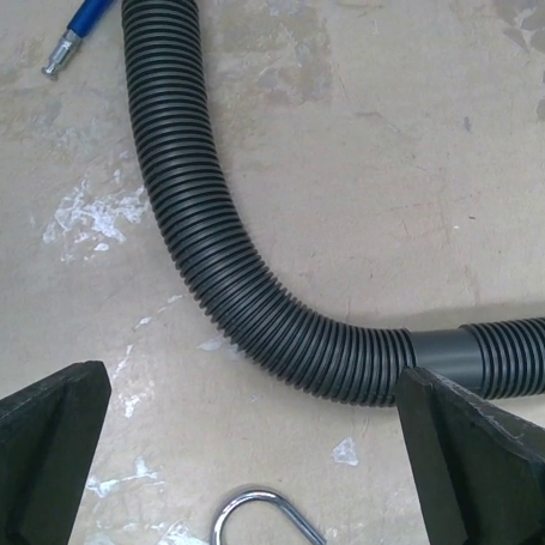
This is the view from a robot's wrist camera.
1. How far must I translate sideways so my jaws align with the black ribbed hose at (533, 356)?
Right by 15.3 centimeters.
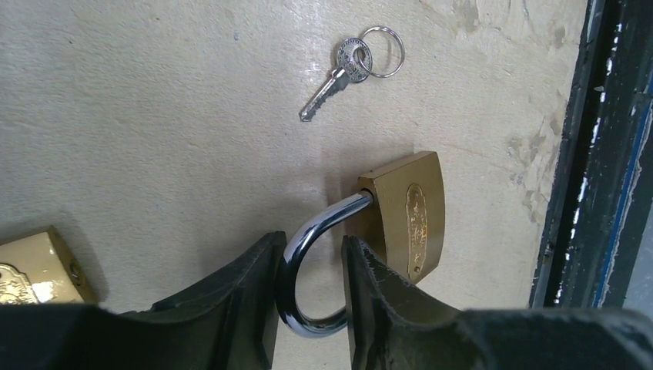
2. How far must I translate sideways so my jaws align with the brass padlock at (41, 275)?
Left by 8.6 centimeters.
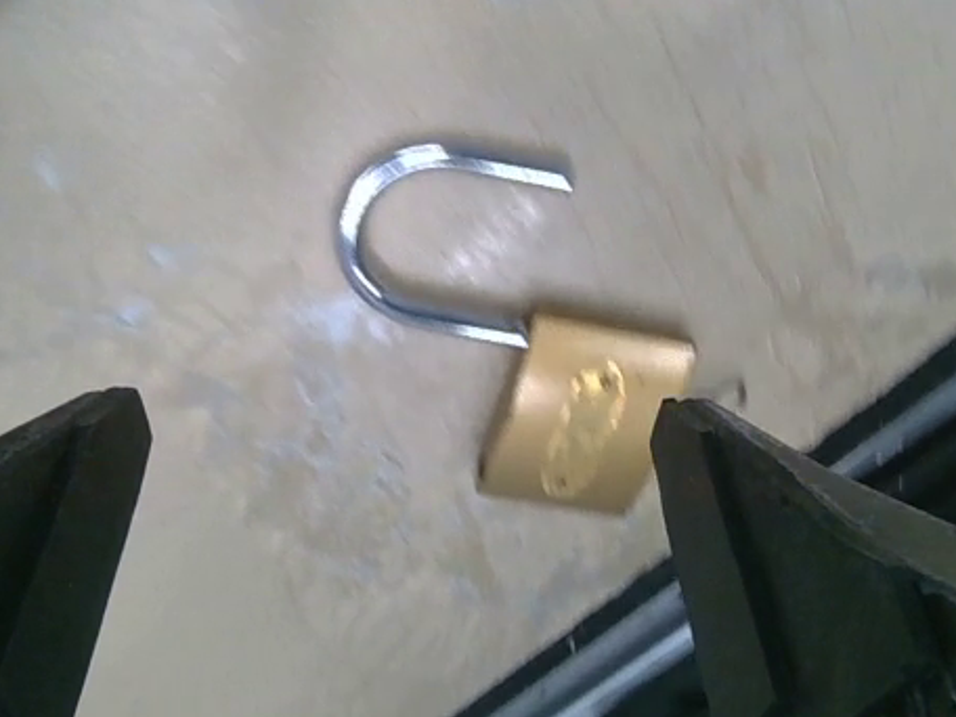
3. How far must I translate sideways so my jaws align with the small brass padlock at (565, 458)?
Right by 4.5 centimeters.
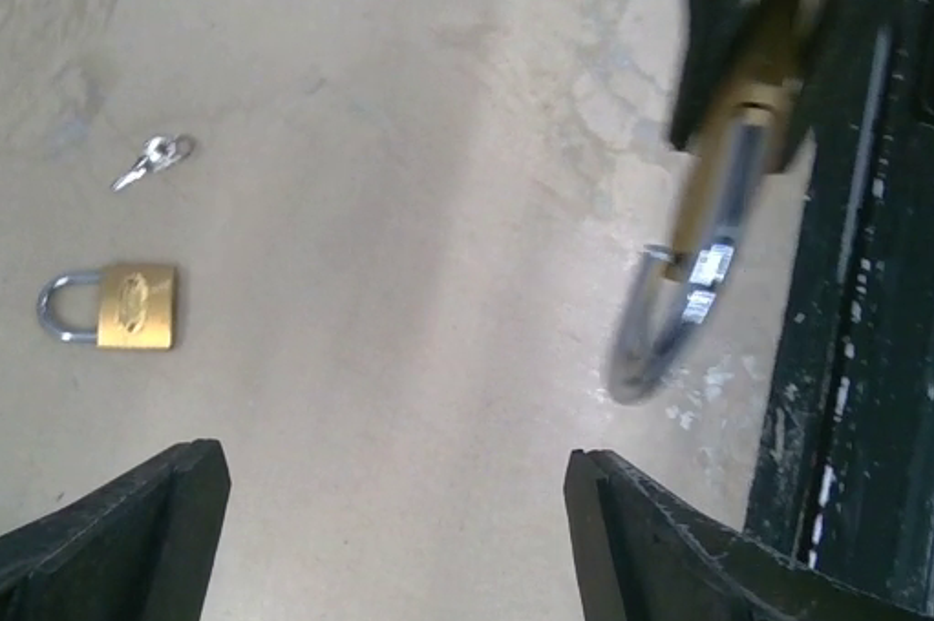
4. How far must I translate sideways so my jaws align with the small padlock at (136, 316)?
Left by 12.2 centimeters.
